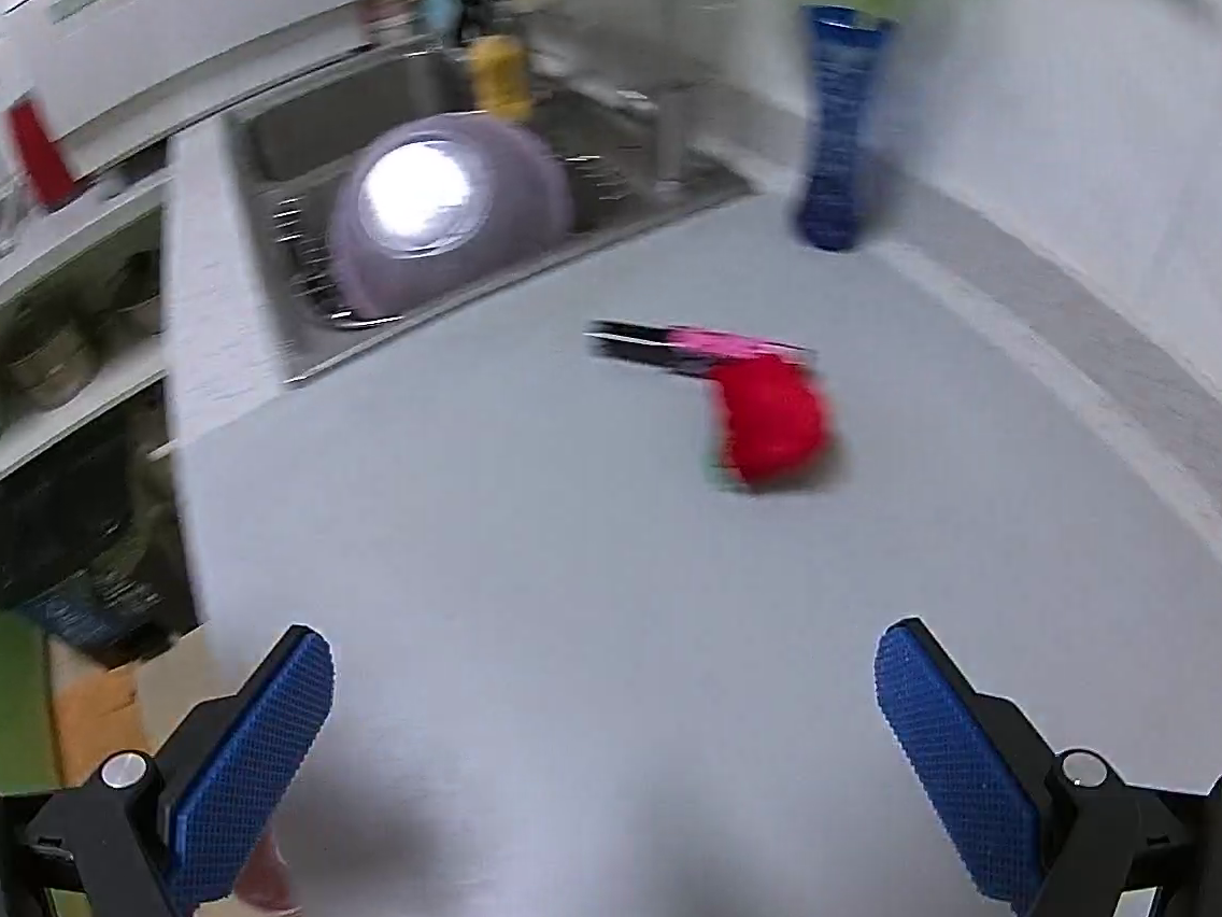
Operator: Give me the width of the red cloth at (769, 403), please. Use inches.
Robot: 2.0 in
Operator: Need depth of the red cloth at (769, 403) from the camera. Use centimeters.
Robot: 30.9 cm
